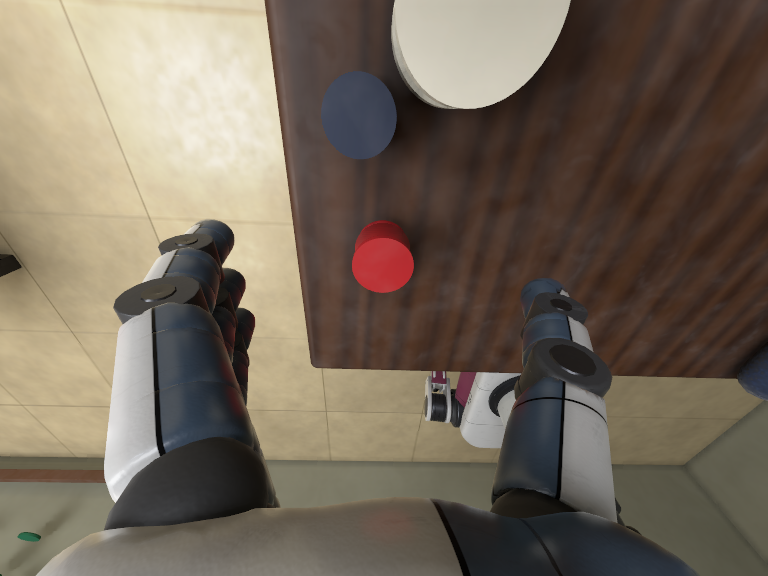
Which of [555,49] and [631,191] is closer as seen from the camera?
[555,49]

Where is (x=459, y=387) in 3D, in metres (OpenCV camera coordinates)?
(0.243, 0.321, 0.904)

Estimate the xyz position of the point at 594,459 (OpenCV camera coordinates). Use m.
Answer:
(0.046, 0.037, 0.061)

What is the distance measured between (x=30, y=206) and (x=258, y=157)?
0.899 metres

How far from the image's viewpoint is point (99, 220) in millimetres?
1073

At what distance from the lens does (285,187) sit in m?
1.016

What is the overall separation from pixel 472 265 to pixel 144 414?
330 mm

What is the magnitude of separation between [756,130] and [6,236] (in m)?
2.019

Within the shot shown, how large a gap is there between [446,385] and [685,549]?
221.1 centimetres

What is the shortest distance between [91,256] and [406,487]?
2179mm

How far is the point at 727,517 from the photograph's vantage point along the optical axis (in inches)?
74.26

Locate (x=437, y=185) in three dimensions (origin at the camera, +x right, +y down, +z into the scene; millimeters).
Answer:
(55, -105, 286)

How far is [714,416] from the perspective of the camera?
181.9 cm

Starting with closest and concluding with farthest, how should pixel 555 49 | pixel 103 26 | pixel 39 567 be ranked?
1. pixel 555 49
2. pixel 103 26
3. pixel 39 567

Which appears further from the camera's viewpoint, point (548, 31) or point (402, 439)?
point (402, 439)

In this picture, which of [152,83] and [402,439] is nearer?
[152,83]

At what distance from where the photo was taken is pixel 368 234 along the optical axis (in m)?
0.281

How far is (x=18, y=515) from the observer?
170.6cm

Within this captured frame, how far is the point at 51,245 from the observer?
1126 millimetres

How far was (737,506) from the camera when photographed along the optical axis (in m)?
1.837

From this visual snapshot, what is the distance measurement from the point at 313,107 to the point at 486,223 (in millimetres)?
205

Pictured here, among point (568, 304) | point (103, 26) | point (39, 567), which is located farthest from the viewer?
point (39, 567)

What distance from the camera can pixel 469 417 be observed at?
861 mm
